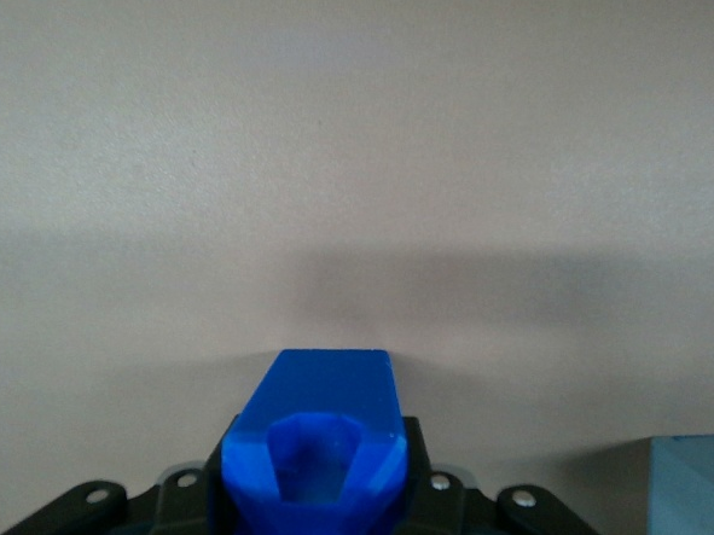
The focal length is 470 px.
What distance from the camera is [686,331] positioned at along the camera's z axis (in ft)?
0.63

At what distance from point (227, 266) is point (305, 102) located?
0.237 feet

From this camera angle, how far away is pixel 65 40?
18.0 cm

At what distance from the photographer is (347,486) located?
108 millimetres

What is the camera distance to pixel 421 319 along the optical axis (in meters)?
0.19

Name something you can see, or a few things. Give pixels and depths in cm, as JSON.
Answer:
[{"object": "brown table", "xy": [357, 161], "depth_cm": 18.5}]

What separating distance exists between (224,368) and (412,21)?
0.519 ft

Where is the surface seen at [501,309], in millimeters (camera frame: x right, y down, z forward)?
(60, 17, 191)

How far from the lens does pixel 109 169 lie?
7.29 inches

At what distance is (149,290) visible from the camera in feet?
0.62

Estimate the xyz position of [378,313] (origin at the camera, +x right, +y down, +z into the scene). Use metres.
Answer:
(0.009, 0.019, 0.191)

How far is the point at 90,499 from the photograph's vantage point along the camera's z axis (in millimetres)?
98

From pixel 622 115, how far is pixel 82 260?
0.23 meters

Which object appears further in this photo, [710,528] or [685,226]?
[685,226]

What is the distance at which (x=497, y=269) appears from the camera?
18.9 cm

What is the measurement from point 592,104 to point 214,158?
5.97 inches

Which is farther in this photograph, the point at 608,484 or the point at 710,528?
the point at 608,484
